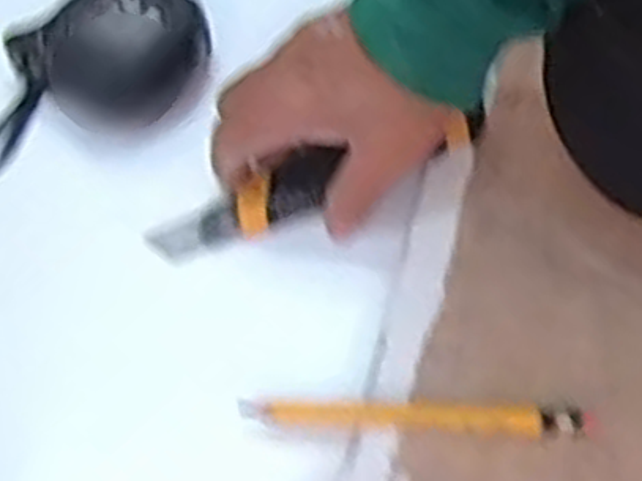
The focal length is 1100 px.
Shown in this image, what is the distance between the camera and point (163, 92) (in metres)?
0.55

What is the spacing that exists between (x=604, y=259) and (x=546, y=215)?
0.110 feet

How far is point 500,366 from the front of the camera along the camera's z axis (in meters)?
0.48

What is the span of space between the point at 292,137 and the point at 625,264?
6.51 inches

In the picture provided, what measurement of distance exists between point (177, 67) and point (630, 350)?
255mm

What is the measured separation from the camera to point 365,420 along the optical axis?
47.2 centimetres

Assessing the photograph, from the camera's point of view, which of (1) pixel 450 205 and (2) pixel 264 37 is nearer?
(1) pixel 450 205

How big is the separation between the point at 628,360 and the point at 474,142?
0.12m

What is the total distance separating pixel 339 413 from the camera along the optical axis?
0.47 meters

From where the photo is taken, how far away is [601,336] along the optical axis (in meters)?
0.49

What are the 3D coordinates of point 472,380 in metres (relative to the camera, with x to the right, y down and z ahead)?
(0.065, 0.060, 0.481)

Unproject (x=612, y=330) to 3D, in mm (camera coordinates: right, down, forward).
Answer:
(129, 39, 495)

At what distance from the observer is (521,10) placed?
0.44 metres

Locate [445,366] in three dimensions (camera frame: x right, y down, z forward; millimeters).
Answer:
(54, 54, 485)

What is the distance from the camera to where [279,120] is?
0.48 meters

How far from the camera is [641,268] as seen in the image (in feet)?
1.68

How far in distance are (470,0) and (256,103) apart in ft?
0.39

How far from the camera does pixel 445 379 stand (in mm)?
482

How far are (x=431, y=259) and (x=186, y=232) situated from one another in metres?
0.12
